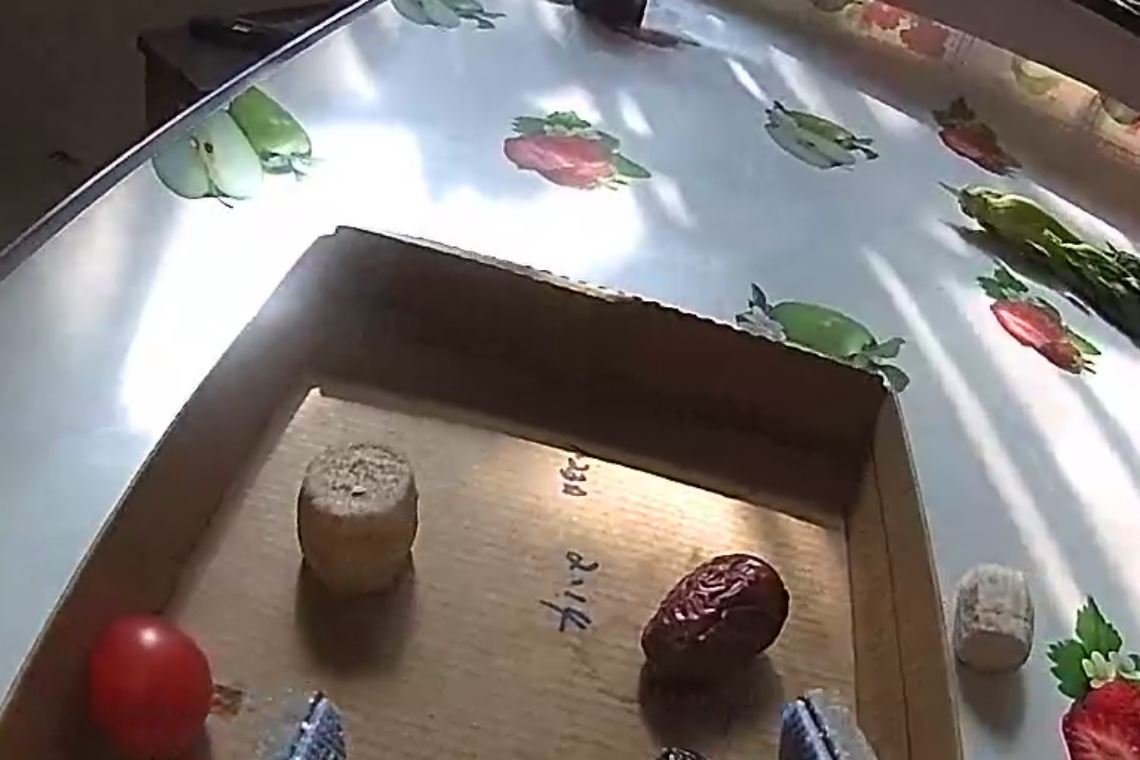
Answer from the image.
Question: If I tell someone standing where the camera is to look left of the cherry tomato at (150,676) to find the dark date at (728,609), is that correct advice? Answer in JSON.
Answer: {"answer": "no"}

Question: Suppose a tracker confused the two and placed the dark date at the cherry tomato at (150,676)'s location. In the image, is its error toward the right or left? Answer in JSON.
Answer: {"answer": "left"}

